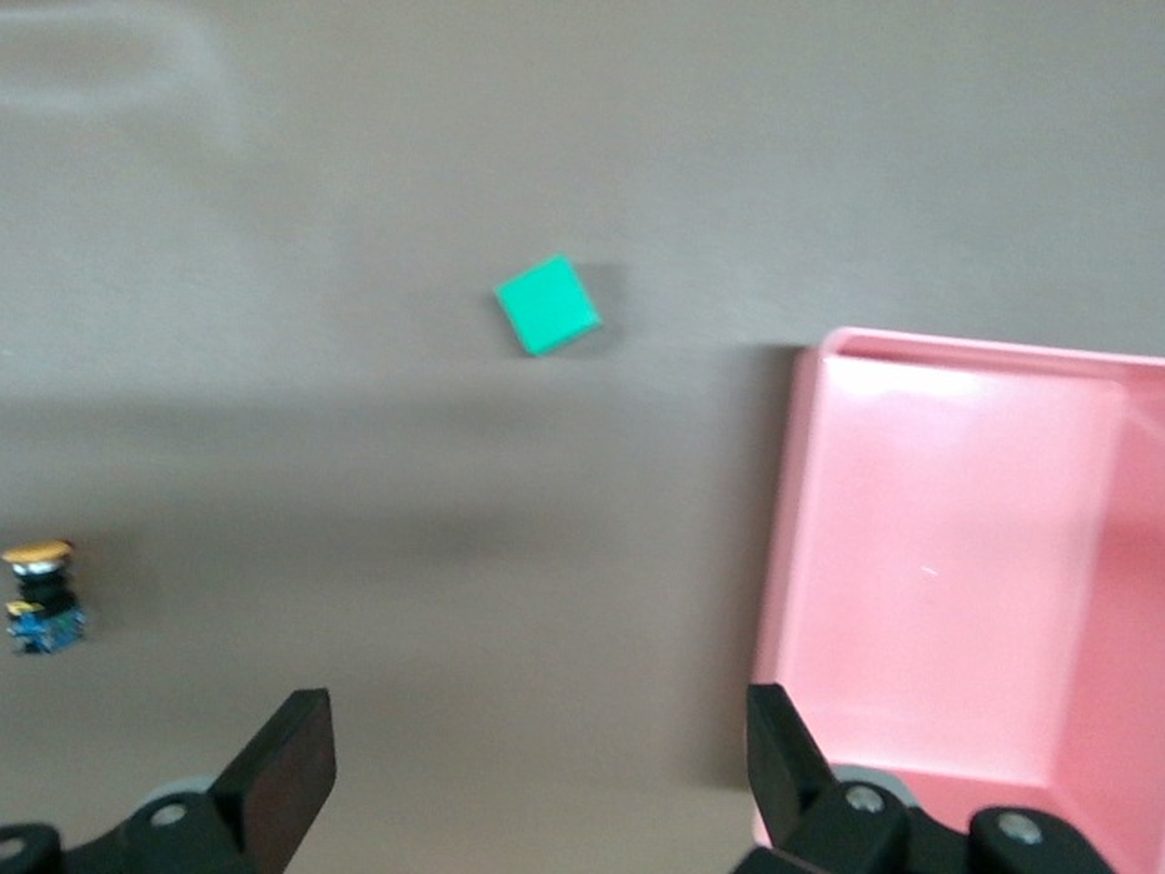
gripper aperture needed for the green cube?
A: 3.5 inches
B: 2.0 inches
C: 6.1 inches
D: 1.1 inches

B

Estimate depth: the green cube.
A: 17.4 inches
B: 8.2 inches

A

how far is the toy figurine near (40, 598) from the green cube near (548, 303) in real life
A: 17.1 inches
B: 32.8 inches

A

